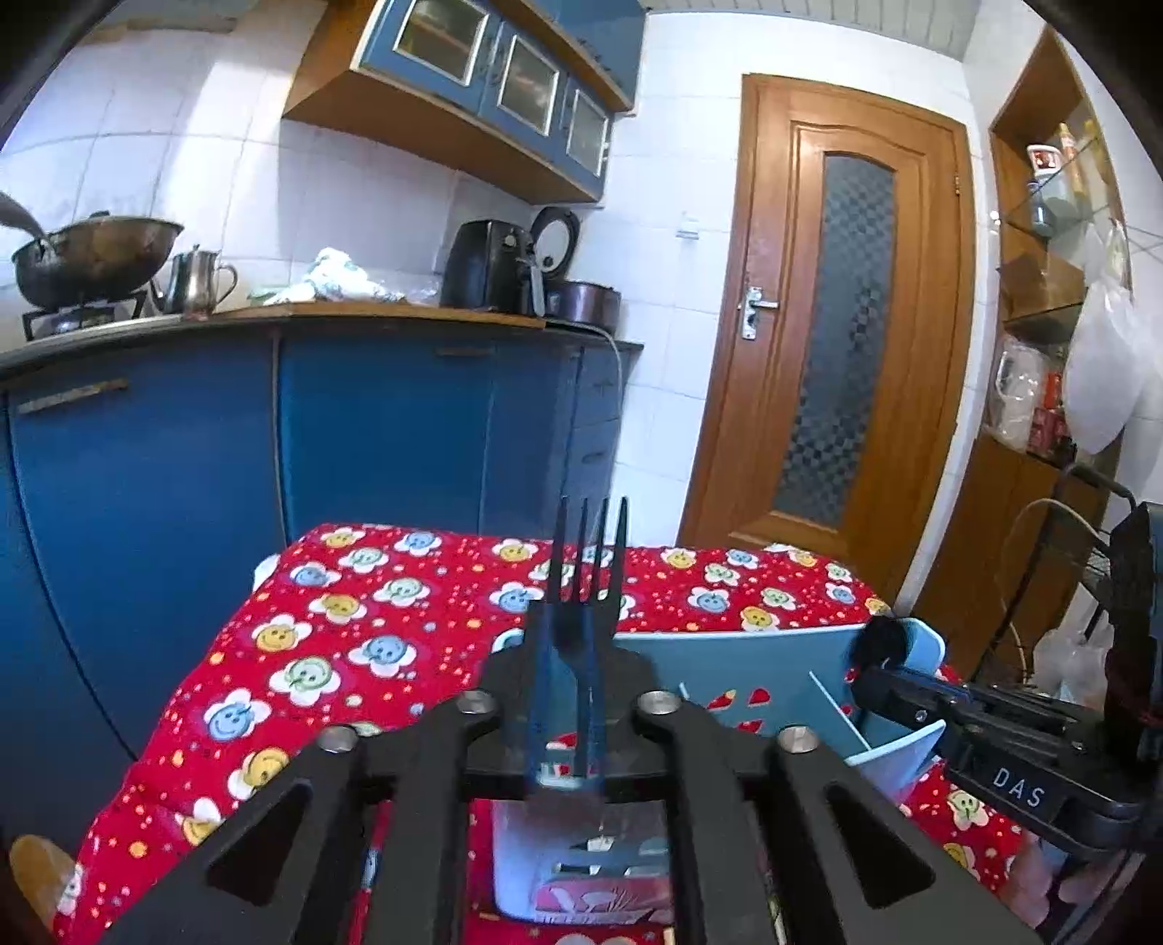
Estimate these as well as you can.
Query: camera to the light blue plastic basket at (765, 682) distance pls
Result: 156mm
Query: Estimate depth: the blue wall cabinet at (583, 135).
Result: 1153mm
